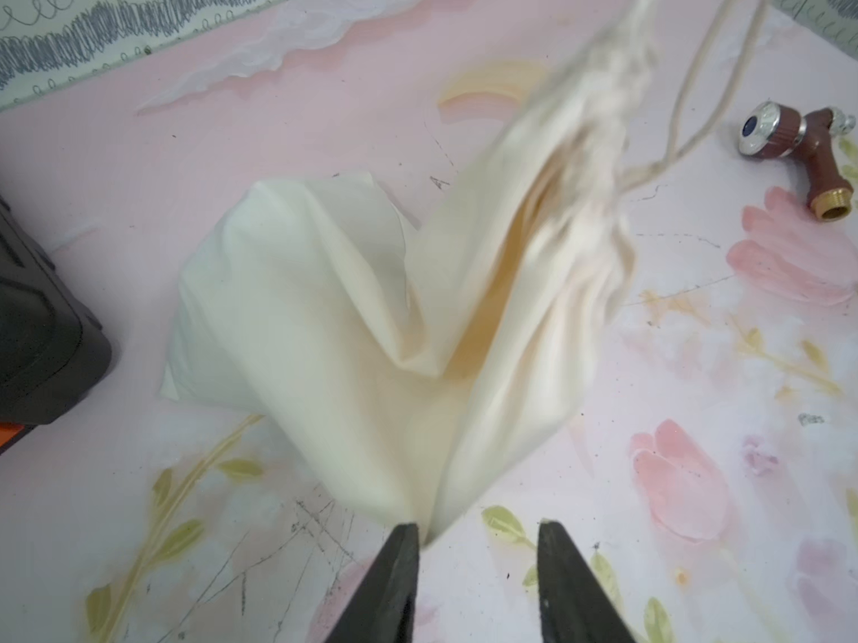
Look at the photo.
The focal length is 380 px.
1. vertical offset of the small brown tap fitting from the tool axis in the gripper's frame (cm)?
8.2 cm up
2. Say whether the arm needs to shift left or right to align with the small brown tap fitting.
right
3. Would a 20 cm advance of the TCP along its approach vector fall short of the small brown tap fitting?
yes
